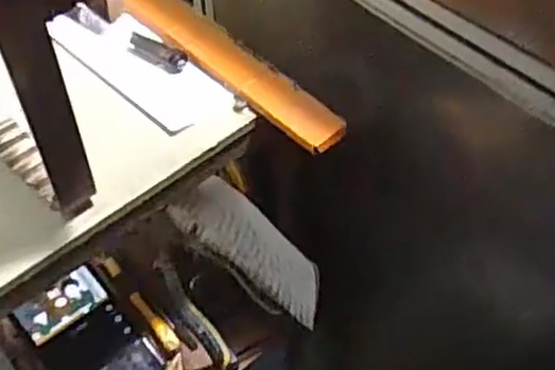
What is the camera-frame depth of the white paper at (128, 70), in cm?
49.8
